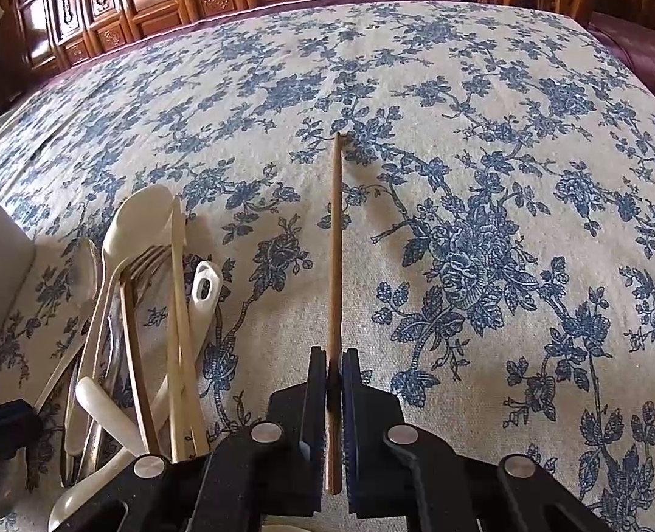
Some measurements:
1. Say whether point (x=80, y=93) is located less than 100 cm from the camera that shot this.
Yes.
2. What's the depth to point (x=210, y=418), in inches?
Somewhere near 5.5 in.
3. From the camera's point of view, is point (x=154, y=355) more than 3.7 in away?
Yes.
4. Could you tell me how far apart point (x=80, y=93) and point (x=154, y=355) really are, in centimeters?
About 54.1 cm apart.
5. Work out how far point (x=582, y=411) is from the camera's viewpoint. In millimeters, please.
113 mm, roughly.
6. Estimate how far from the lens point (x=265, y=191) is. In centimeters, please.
The depth is 21.4 cm.
